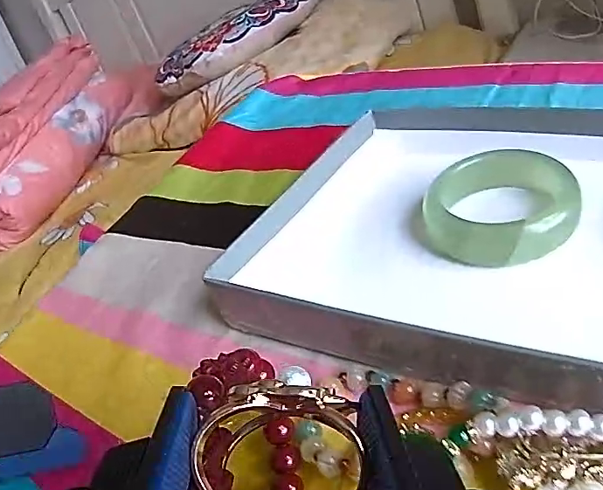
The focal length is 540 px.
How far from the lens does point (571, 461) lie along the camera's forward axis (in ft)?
0.440

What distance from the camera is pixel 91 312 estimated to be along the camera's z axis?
32.1 centimetres

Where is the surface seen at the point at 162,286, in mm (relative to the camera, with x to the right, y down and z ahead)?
(-84, 25, 316)

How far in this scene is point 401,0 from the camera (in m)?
1.073

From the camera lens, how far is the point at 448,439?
150mm

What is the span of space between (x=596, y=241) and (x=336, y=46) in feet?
2.677

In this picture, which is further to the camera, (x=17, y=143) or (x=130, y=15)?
(x=130, y=15)

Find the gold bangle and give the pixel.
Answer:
[280, 463]

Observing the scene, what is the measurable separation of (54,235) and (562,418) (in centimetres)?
94.6

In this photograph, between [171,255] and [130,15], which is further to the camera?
[130,15]

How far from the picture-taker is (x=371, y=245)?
27.2 cm

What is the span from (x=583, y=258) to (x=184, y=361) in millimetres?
192

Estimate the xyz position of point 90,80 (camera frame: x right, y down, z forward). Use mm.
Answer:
(-503, -402, 1187)

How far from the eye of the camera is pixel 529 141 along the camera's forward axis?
286mm

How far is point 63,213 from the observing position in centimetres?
100.8

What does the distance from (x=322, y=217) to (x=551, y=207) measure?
126mm

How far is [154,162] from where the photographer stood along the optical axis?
1014 millimetres
